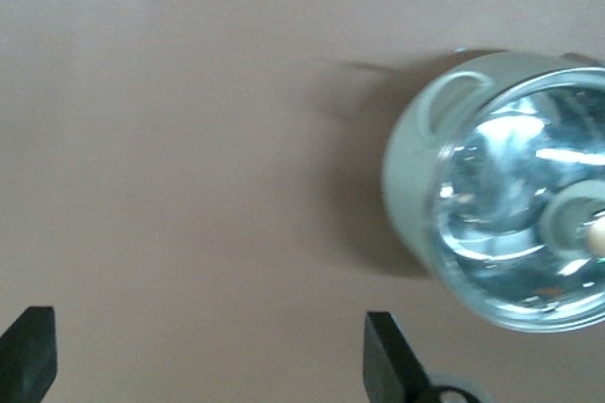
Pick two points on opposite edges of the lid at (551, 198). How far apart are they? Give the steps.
Physical span ≈ 22.8 cm
Endpoints: (551, 73), (551, 330)
Apparent span = 330 - 73 = 257 px
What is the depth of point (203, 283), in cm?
59.9
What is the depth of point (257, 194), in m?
0.576
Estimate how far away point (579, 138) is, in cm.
52.2
